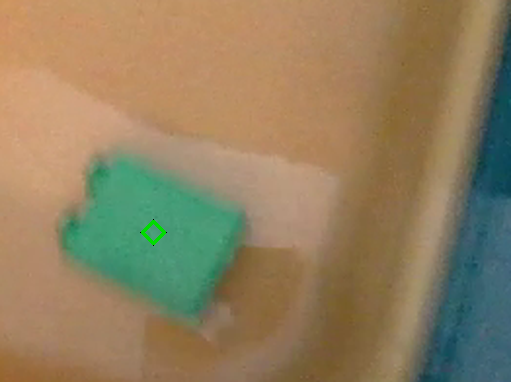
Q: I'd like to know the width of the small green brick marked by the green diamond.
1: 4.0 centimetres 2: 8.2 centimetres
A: 1
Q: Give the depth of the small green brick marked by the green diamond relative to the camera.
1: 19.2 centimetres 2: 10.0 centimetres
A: 1
